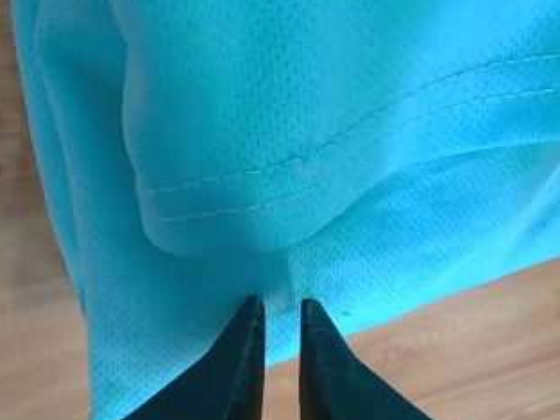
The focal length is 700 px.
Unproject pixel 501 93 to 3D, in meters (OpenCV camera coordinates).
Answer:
(0.040, -0.021, 0.125)

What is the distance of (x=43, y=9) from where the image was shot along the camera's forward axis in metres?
0.097

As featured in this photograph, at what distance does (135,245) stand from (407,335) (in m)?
0.143

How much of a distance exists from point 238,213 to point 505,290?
6.56 inches

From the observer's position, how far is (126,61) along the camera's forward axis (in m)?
0.102

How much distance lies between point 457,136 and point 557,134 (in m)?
0.020

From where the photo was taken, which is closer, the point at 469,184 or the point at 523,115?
the point at 523,115

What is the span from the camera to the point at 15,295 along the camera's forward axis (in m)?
0.152

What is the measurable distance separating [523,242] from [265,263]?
7.9cm

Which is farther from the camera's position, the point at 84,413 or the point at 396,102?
the point at 84,413

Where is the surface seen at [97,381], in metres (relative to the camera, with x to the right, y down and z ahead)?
(-0.035, 0.033, 0.133)

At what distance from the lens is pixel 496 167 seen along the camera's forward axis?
155mm

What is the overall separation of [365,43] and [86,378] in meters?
0.121

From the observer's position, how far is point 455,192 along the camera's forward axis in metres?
0.156

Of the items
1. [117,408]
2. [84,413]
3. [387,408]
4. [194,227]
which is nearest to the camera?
[387,408]

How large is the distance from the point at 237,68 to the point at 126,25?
0.052ft

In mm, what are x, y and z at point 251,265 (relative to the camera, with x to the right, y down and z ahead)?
(-6, 11, 137)

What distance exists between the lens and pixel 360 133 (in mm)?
115

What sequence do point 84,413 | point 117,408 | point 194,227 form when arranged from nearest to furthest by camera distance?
point 194,227, point 117,408, point 84,413

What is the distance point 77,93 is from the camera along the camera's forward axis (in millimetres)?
105

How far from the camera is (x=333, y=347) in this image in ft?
0.377

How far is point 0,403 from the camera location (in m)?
0.173

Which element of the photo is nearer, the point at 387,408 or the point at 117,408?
the point at 387,408
